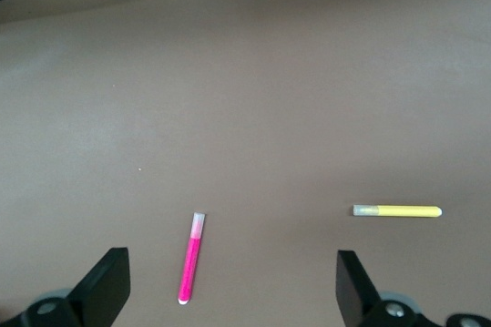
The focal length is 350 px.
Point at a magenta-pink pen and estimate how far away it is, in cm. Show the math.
Position in the image: (186, 288)
Endpoints: (183, 304), (199, 213)
Apparent size = sqrt((199 - 183)^2 + (304 - 213)^2) = 92 px
Real size ≈ 13.5 cm
Depth = focal length * real size / apparent size = 350 * 13.5 / 92 = 51.4 cm
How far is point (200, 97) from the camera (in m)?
0.540
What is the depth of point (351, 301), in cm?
12.5
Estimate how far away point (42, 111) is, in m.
0.531
